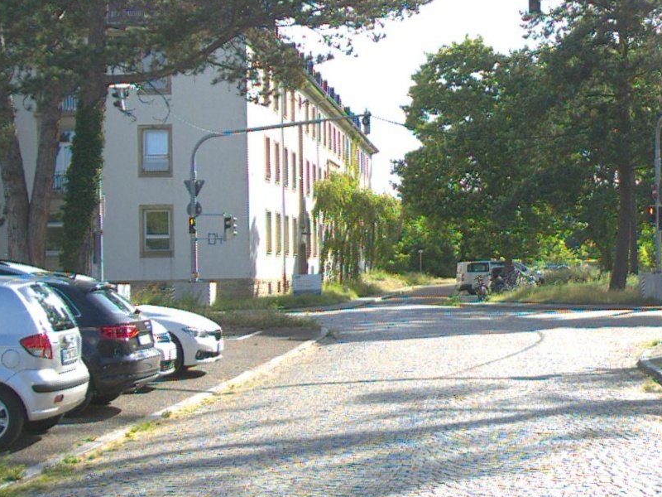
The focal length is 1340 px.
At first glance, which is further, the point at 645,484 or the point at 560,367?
the point at 560,367

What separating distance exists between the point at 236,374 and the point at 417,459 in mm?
10720

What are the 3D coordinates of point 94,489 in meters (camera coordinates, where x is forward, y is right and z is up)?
(9.98, -1.69, -1.66)

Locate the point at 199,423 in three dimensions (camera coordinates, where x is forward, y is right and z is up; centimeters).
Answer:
(1410, -134, -173)

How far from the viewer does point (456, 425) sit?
12.9m

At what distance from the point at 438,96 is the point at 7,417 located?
5800cm

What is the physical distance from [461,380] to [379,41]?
1773cm

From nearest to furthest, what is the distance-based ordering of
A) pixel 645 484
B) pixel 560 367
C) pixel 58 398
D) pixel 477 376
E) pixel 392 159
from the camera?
pixel 645 484 < pixel 58 398 < pixel 477 376 < pixel 560 367 < pixel 392 159

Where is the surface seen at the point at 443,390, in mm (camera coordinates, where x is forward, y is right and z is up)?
(16425, 1382, -1668)

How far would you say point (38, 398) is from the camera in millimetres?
12148

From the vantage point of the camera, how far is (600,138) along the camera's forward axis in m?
53.1

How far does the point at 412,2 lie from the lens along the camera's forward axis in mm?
32226

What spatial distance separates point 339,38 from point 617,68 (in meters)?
21.5

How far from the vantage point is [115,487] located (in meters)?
9.95

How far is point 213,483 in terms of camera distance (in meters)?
9.85

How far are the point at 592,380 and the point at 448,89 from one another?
5484 cm

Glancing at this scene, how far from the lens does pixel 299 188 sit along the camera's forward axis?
77380 mm

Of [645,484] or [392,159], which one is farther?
[392,159]

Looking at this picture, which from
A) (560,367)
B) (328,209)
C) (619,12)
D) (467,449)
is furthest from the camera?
(328,209)

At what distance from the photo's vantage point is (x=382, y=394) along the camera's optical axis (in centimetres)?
1625

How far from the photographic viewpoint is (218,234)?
6175 cm

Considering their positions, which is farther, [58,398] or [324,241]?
[324,241]

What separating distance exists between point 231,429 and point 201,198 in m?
48.8
